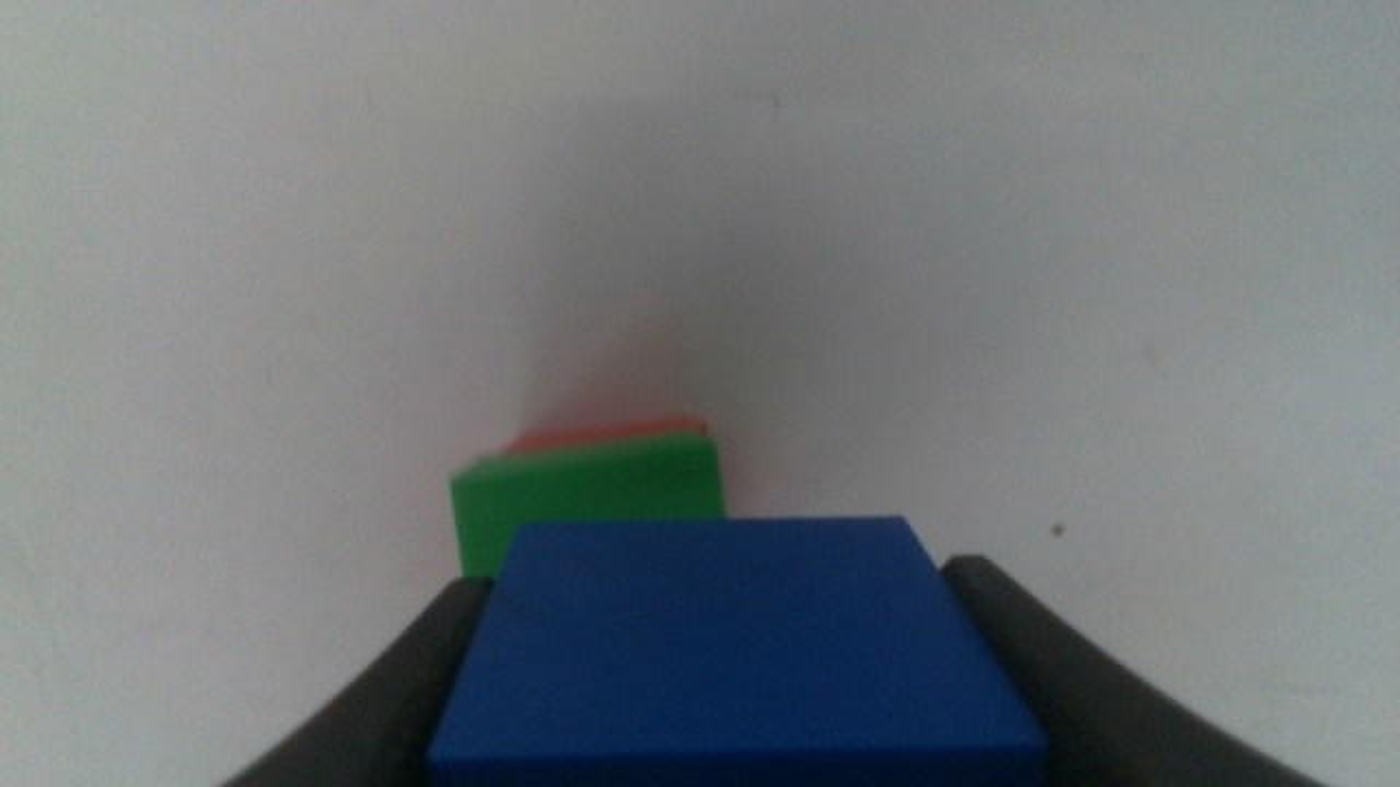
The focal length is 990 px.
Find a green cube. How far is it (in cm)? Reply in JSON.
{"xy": [644, 477], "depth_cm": 19.6}
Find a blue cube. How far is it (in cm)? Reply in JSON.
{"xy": [755, 652], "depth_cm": 10.8}
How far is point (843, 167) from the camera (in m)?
0.285
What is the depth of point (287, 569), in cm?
27.3
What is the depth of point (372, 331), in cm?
27.4
